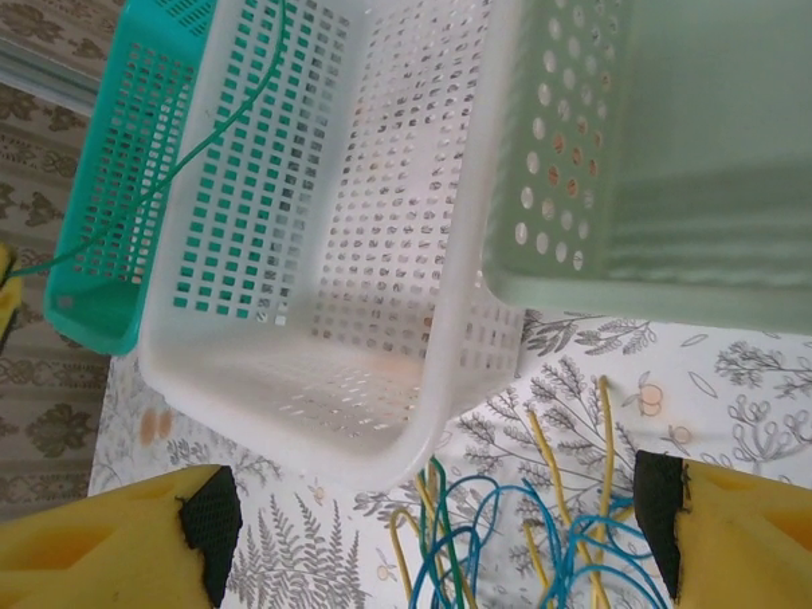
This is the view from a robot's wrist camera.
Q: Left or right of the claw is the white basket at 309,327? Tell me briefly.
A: Compared with the jaws, the white basket at 309,327 is off to the left.
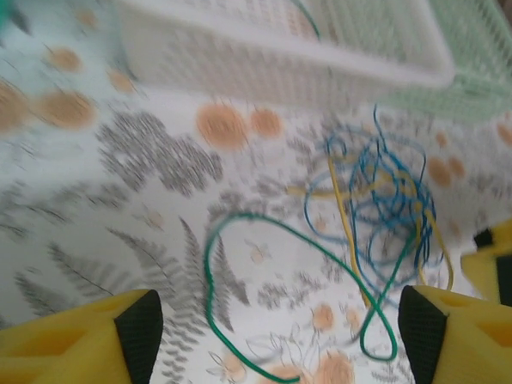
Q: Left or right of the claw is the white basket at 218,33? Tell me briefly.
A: Compared with the jaws, the white basket at 218,33 is off to the left.
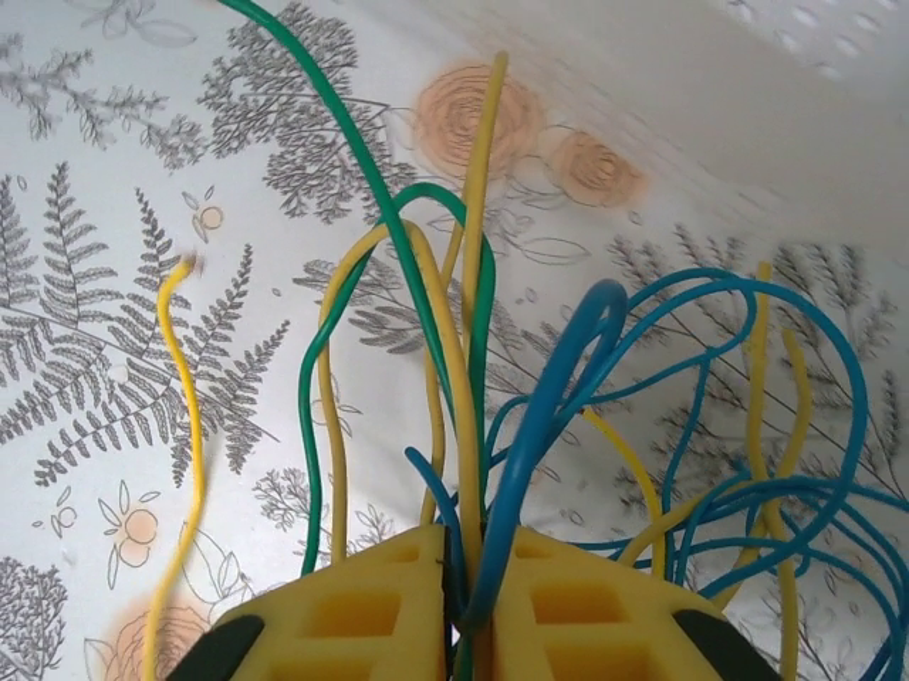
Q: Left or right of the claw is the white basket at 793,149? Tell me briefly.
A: Compared with the jaws, the white basket at 793,149 is off to the right.
